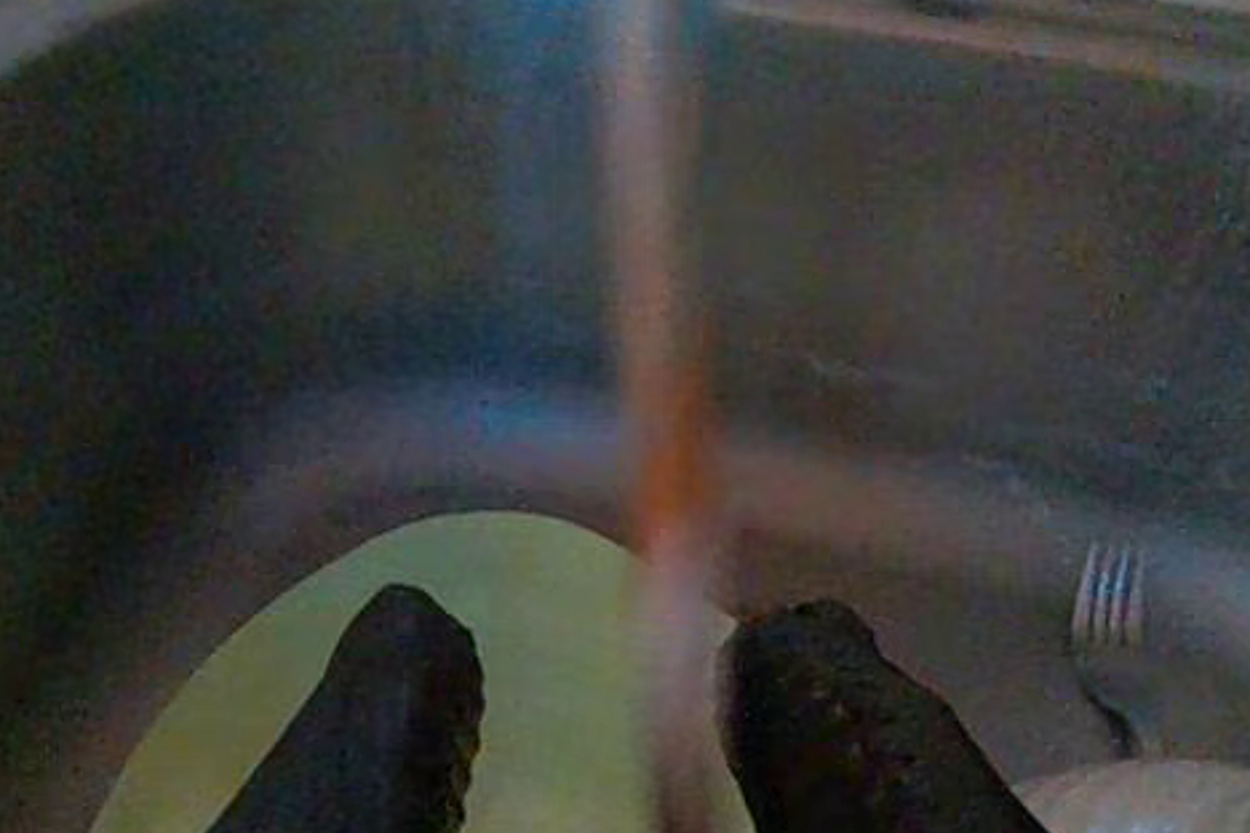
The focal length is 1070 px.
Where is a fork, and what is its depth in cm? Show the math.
Location: (1109, 618)
Opposite edges: (1075, 657), (1144, 649)
Size in pixels = √((1144 - 1075)² + (657 - 649)²) = 69 px
Physical size ≈ 2.5 cm
Distance = focal length · physical size / size in pixels = 1070 · 2.5 / 69 = 38.8 cm
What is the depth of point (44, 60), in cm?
25.3
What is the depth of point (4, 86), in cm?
24.2
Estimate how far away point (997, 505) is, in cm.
40.1
